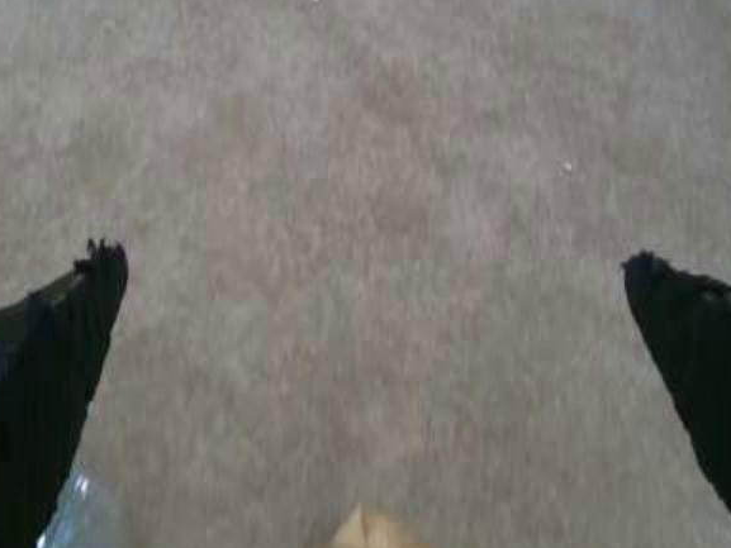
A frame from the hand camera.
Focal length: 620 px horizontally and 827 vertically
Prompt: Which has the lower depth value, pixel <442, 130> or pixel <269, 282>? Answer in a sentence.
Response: Of the two, pixel <442, 130> and pixel <269, 282>, the one nearest the camera is pixel <269, 282>.

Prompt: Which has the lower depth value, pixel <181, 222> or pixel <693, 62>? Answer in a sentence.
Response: Of the two, pixel <181, 222> and pixel <693, 62>, the one nearest the camera is pixel <181, 222>.

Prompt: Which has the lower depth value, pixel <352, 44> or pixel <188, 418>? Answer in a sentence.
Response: Of the two, pixel <352, 44> and pixel <188, 418>, the one nearest the camera is pixel <188, 418>.

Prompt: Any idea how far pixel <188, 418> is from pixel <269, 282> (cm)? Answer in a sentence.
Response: The actual distance between pixel <188, 418> and pixel <269, 282> is close to 8.5 cm.

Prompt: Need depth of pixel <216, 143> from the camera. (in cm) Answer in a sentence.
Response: Pixel <216, 143> lies at roughly 44.6 cm from the camera.

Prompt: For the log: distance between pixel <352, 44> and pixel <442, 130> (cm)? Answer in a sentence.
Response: Pixel <352, 44> and pixel <442, 130> are 10.4 cm apart.

